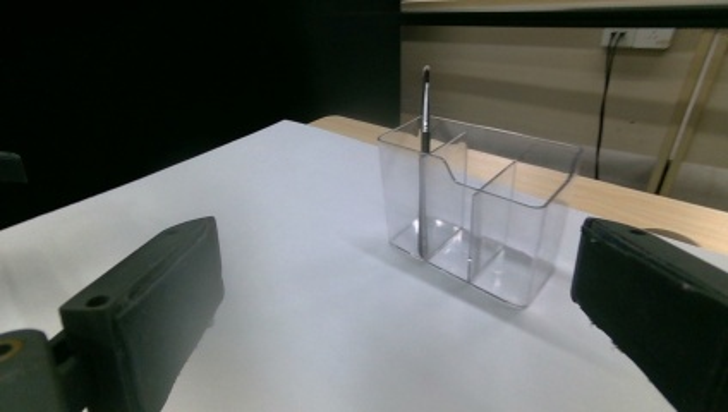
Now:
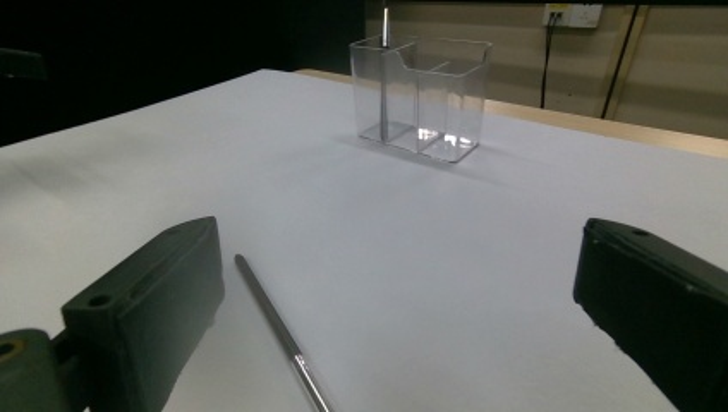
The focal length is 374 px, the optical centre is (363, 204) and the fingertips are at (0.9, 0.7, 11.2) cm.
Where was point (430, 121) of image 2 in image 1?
[485, 232]
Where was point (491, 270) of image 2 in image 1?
out of view
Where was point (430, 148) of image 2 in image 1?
[485, 274]
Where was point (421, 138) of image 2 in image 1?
[474, 258]
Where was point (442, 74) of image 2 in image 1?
[510, 200]
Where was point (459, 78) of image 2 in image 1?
[535, 207]
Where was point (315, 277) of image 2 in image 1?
out of view
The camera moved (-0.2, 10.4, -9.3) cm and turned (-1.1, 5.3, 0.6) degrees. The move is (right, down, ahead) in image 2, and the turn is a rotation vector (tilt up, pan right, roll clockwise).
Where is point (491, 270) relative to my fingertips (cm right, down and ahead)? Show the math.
Match in image 1: out of view, so can't triangulate
Estimated depth ≈ 24.1 cm
Right of the camera = (x - centre x) · depth / focal length = (491 - 363) · 24.1 / 374 = 8.2 cm
Down from the camera = (y - centre y) · depth / focal length = (270 - 204) · 24.1 / 374 = 4.3 cm
Offset = (right, down, depth) - fingertips = (8.2, 4.3, 24.1) - (0.9, 0.7, 11.2) = (7.3, 3.6, 12.9) cm
Would the fingertips close on that exact spot? no
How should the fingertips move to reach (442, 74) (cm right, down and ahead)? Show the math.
Match in image 1: (510, 200)
Lens distortion: small
Without the rotation = (510, 200) rotated by (1.1, -5.3, -0.6) degrees = (471, 192)
Shift in y = 192 - 74 = 118 px
Pixels from centre = 192 - 204 = -12 px
Depth = (focal length · move down - pixels from centre · move ahead) / shift = (374 · 10.4 - (-12) · (-9.3)) / 118 = (3889.6 - 111.6) / 118 = 3778 / 118 = 32.0 cm
Right of the camera = (x - centre x) · depth / focal length = (442 - 363) · 32.0 / 374 = 6.8 cm
Down from the camera = (y - centre y) · depth / focal length = (74 - 204) · 32.0 / 374 = -11.1 cm
Offset = (right, down, depth) - fingertips = (6.8, -11.1, 32.0) - (0.9, 0.7, 11.2) = (5.9, -11.8, 20.8) cm
Would the fingertips close on that exact spot? no
